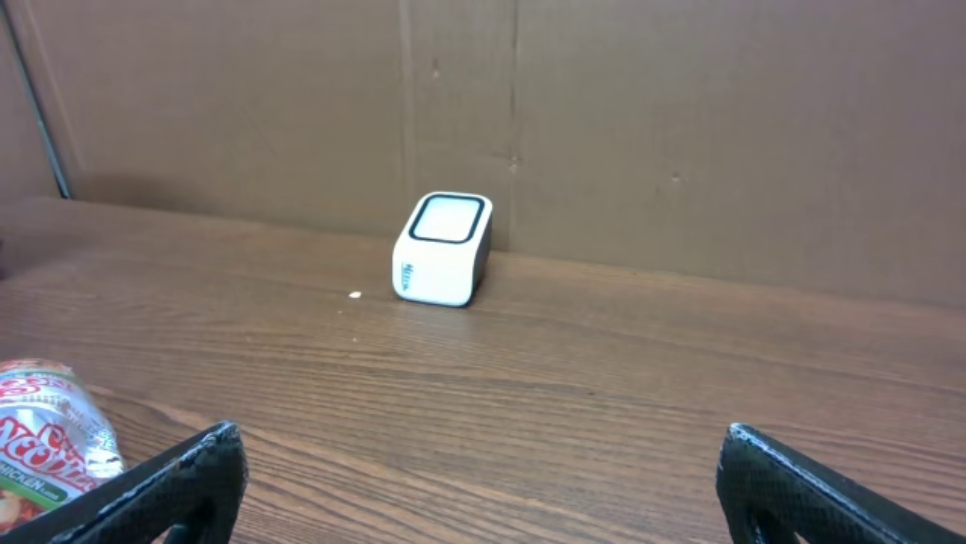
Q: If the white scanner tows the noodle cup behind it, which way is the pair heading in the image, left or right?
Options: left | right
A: right
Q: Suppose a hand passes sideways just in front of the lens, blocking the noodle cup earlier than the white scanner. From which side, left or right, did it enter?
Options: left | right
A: left
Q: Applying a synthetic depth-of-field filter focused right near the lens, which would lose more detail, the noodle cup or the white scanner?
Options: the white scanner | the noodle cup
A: the white scanner
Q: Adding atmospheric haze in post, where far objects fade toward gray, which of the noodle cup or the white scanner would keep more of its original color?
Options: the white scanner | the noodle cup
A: the noodle cup
